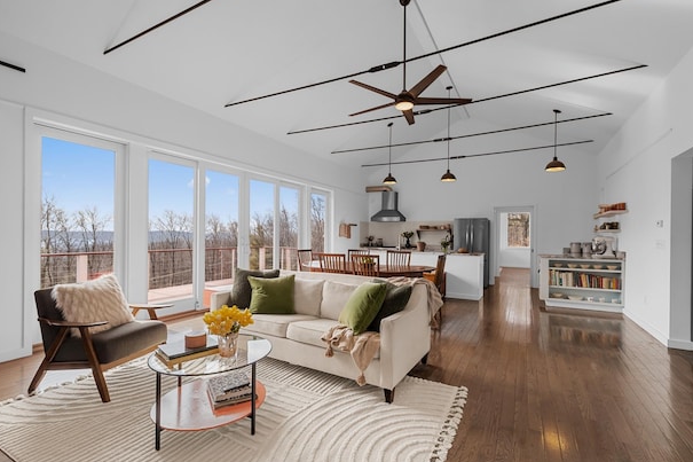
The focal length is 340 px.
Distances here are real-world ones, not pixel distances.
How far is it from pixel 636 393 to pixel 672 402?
0.72 feet

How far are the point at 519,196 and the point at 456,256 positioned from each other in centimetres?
307

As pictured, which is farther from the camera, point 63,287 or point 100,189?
point 100,189

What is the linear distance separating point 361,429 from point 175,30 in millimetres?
4330

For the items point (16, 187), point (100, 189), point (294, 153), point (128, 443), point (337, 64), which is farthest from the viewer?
point (294, 153)

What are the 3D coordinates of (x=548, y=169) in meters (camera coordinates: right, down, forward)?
(3.52, -1.08, 5.93)

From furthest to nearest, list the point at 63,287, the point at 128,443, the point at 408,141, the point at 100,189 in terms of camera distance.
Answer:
the point at 408,141, the point at 100,189, the point at 63,287, the point at 128,443

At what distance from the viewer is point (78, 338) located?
8.89 feet

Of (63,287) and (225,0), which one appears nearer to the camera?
(63,287)

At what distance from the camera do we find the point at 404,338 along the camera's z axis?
2765mm

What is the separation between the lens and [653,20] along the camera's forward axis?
311 cm

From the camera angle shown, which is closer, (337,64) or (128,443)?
(128,443)

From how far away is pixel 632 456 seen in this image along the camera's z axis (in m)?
1.97

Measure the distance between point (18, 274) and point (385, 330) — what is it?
3.67 meters

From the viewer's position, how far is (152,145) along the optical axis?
4611 millimetres

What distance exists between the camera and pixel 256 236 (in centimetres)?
651

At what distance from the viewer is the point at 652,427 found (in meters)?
2.27

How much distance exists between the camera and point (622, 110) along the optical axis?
17.4 ft

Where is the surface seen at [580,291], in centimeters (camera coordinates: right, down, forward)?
(426, 111, 616)

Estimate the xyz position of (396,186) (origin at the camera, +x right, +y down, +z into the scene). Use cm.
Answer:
(150, -132, 1014)

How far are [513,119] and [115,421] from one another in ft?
27.1

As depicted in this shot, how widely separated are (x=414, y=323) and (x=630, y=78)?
4.24m

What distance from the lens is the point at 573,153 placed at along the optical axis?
8072 millimetres
